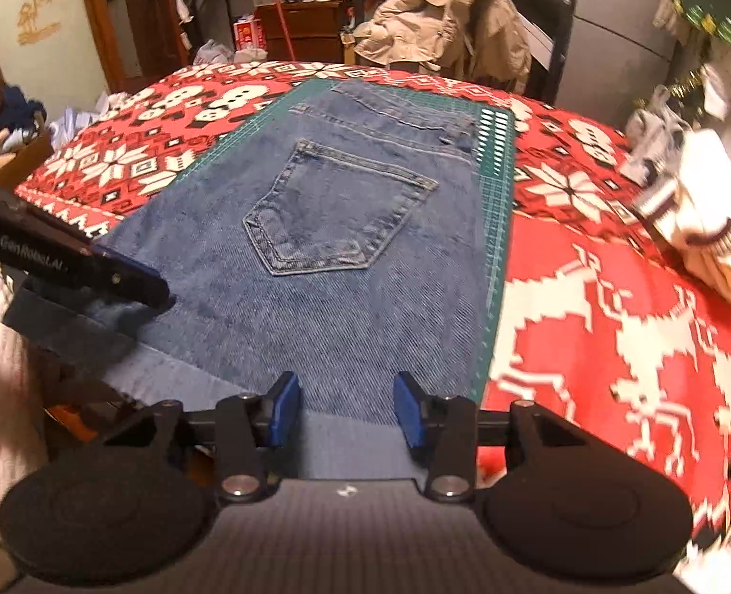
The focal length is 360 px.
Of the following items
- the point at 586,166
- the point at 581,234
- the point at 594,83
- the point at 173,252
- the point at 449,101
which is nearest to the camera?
the point at 173,252

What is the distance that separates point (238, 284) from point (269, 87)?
15.38 inches

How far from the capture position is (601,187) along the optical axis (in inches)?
11.97

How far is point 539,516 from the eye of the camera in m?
0.04

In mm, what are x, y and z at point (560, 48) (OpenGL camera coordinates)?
(861, 1063, -1082)

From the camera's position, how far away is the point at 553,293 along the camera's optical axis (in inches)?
8.56

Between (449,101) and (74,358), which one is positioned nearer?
(74,358)

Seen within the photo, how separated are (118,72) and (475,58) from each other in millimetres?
1816

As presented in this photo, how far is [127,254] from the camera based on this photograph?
21.9cm

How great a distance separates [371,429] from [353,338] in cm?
4.9

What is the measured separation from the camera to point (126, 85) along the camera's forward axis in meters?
1.40

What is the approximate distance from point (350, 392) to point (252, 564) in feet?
0.44

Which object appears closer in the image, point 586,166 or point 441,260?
point 441,260

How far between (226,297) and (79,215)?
0.24 m

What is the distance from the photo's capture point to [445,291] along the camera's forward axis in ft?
0.67

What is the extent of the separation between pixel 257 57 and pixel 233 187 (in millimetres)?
1935

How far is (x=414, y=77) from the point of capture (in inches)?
18.57

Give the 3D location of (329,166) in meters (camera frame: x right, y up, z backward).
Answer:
(-0.028, 0.103, -0.269)

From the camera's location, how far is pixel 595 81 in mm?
1101

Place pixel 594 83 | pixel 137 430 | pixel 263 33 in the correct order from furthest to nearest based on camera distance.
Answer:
pixel 263 33, pixel 594 83, pixel 137 430

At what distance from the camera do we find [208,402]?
6.34 inches

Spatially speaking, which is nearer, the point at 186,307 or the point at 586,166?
the point at 186,307

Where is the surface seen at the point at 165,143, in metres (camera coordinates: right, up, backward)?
(-0.237, 0.185, -0.349)
